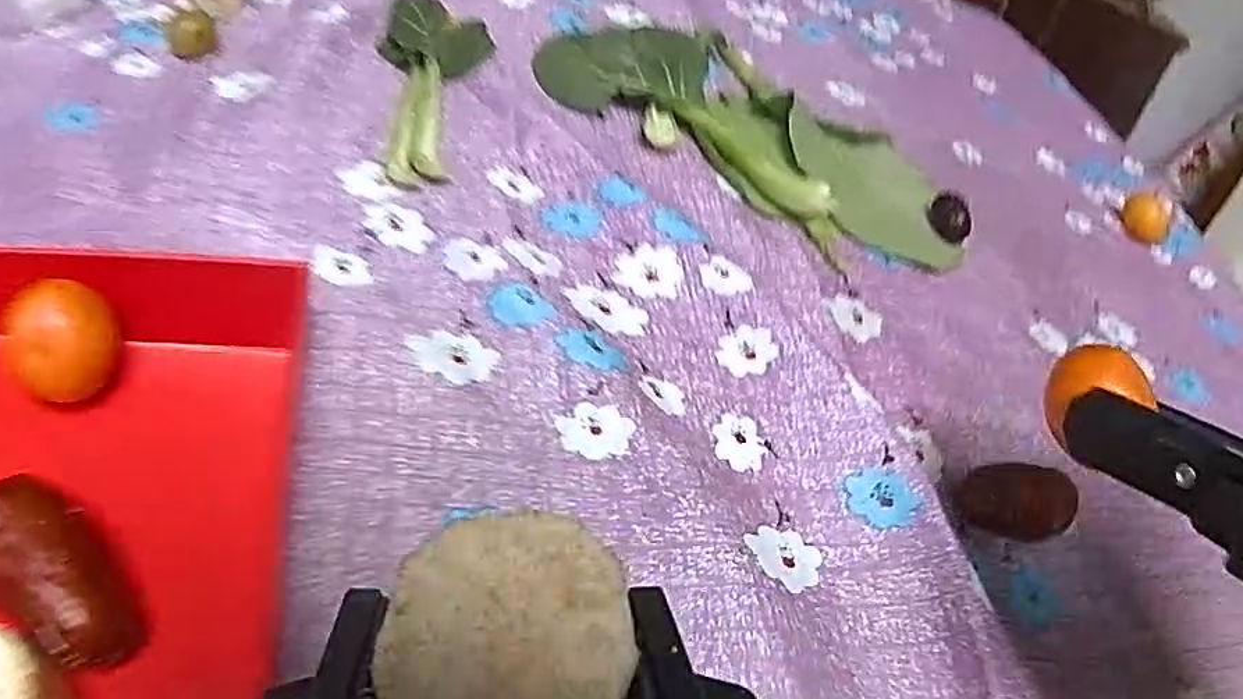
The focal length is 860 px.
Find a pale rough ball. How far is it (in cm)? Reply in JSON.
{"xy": [504, 660], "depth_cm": 9.5}
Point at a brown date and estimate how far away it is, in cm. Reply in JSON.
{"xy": [39, 560], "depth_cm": 16.0}
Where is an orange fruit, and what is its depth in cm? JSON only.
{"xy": [1091, 365], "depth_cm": 18.1}
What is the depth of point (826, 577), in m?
0.227
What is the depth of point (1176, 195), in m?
1.138
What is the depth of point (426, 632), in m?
0.097
